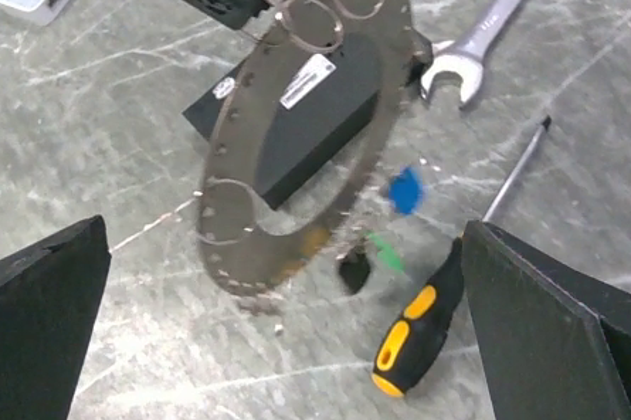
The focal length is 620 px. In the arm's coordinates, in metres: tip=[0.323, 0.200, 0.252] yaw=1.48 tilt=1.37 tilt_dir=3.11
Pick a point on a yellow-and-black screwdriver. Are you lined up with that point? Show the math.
Yellow-and-black screwdriver: pixel (416, 335)
Going straight down, the gripper lands at: (397, 376)
Error right in the image ~ 0.011 m
Error up in the image ~ 0.021 m
Image right, in the arm's axes = (cos(yaw), sin(yaw)) = (cos(1.48), sin(1.48)) = (0.091, 0.996)
Image up, in the arm's axes = (-sin(yaw), cos(yaw)) = (-0.996, 0.091)
Move = error right * image right + error up * image up = 0.011 * (0.091, 0.996) + 0.021 * (-0.996, 0.091) = (-0.020, 0.013) m
Goal = tip + move = (0.323, 0.200) + (-0.020, 0.013) = (0.303, 0.213) m
Length of the move = sqrt((-0.020)**2 + 0.013**2) = 0.024 m
Lined up (within 0.02 m)? 0.024 >= 0.02, so no
